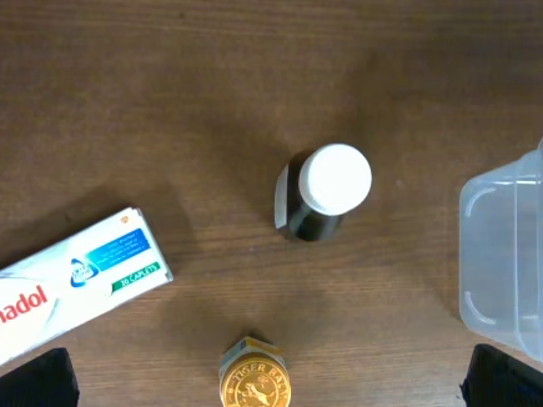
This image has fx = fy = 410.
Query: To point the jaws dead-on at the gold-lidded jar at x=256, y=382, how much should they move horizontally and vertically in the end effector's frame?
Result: 9 mm left, 105 mm down.
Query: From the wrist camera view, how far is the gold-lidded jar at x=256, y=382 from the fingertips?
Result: 140 mm.
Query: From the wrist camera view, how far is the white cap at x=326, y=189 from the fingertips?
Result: 99 mm.
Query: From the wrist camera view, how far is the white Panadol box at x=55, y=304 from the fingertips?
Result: 192 mm.
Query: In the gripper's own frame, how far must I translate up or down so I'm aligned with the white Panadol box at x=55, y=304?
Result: 74 mm down.
